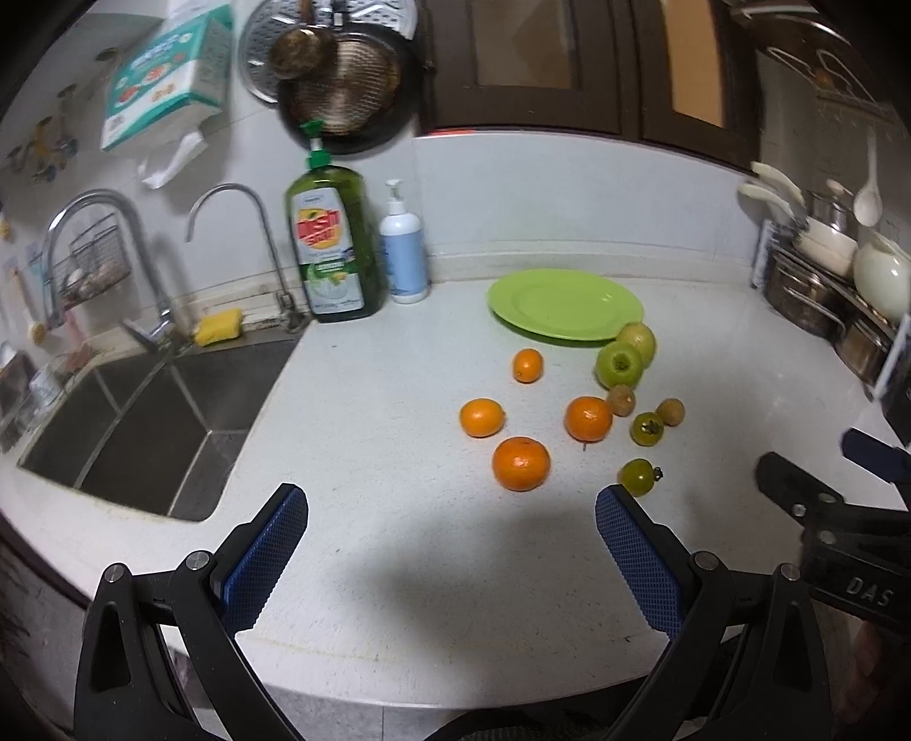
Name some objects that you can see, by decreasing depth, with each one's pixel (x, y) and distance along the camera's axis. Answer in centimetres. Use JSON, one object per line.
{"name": "yellow sponge", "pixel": [225, 325], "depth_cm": 52.5}
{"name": "metal faucet", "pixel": [291, 318], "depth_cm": 51.5}
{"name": "metal faucet", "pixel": [167, 336], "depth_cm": 49.3}
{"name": "green plate", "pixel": [561, 304], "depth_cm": 48.1}
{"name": "green dish soap bottle", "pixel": [331, 233], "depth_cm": 41.0}
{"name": "green apple", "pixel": [638, 335], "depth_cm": 33.8}
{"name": "green apple", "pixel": [619, 363], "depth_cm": 31.3}
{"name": "green tomato", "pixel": [647, 429], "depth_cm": 26.3}
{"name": "green tomato", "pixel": [638, 476], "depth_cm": 22.8}

